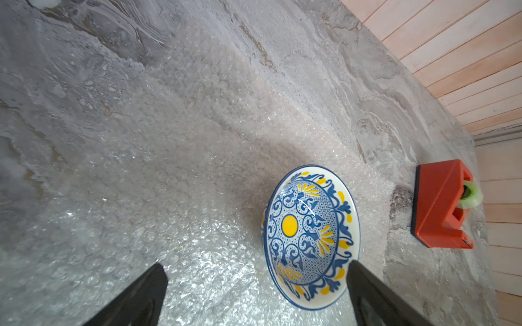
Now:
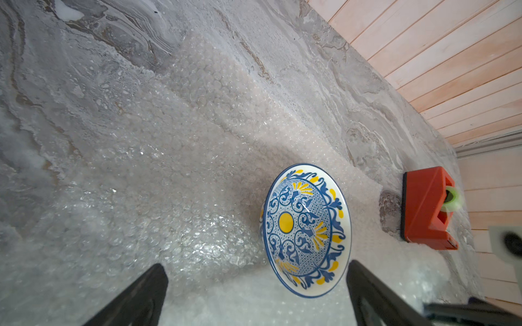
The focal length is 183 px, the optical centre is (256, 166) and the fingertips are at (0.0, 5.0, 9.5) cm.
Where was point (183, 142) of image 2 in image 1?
[178, 142]
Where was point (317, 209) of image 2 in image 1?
[324, 212]
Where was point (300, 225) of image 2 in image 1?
[304, 228]
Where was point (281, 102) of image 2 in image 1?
[285, 93]
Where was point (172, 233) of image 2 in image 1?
[169, 241]
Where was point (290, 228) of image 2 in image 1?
[294, 231]
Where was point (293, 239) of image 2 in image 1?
[297, 243]
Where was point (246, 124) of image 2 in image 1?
[247, 121]
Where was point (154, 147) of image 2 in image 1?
[146, 150]
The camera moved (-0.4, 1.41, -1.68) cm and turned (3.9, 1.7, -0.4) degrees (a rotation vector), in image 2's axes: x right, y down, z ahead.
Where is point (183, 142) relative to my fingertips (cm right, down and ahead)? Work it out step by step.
In image 1: (178, 142)
Lens distortion: small
Corrected for the turn = (178, 142) rotated by (-3.9, -1.7, 0.4) degrees = (172, 154)
Parallax in y = 154 − 142 = 12 px
Pixels from centre = 154 − 166 = -12 px
Depth = (focal length × move down − pixels from centre × move ahead) / parallax = (183 × 1.41 − (-12) × (-1.68)) / 12 = (258.03 − 20.16) / 12 = 237.87 / 12 = 19.8 cm
Right of the camera ≈ -7.9 cm
Down from the camera ≈ -2.4 cm
From the fingertips = (right, down, depth) − fingertips = (-7.9, -2.4, 19.8) − (0.0, 5.0, 9.5) = (-7.9, -7.4, 10.3) cm
Would the fingertips close on that exact spot? no
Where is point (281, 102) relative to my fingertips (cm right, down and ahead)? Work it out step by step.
In image 1: (285, 93)
Lens distortion: small
Corrected for the turn = (285, 93) rotated by (-3.9, -1.7, 0.4) degrees = (279, 108)
Parallax in y = 108 − 102 = 6 px, too small to triangulate
Estimated depth ≈ 27.8 cm
Right of the camera ≈ 3.8 cm
Down from the camera ≈ -9.2 cm
From the fingertips = (right, down, depth) − fingertips = (3.8, -9.2, 27.8) − (0.0, 5.0, 9.5) = (3.8, -14.2, 18.3) cm
Would the fingertips close on that exact spot? no
